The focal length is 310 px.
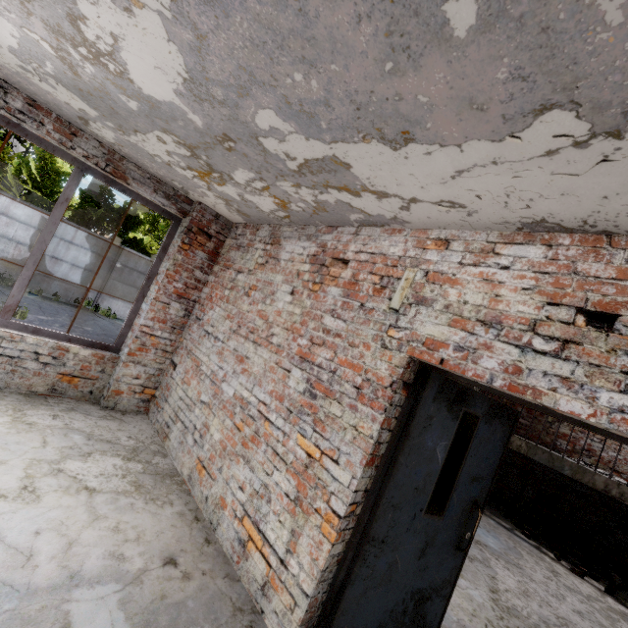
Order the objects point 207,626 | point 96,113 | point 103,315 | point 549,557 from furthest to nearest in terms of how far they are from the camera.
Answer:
point 103,315 > point 549,557 > point 96,113 > point 207,626

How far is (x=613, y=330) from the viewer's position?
1582 millimetres

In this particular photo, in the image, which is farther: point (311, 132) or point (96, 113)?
point (96, 113)

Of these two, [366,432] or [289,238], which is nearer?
[366,432]

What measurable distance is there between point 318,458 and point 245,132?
251 centimetres

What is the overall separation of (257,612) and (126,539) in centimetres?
116

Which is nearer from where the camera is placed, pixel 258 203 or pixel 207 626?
pixel 207 626

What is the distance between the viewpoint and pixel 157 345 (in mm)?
4605

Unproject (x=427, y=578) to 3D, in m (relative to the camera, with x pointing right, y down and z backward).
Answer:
(0.94, 2.19, -2.61)

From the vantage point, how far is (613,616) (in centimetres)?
470

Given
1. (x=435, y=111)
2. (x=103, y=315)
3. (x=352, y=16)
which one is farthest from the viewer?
(x=103, y=315)

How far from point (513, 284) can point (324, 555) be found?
87.0 inches

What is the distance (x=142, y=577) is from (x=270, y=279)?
283 cm

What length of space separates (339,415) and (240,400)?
131 cm

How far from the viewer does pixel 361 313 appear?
2668mm

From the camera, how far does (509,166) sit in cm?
156

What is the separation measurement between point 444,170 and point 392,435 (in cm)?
182

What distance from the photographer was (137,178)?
415 cm

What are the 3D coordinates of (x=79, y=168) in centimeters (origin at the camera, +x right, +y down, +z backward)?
(-286, -178, -384)

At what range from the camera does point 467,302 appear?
2.11 metres

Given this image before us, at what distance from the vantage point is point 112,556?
2.29 meters

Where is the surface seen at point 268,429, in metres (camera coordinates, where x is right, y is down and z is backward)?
(-0.43, 1.08, -2.93)

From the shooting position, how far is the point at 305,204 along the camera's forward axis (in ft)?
10.1
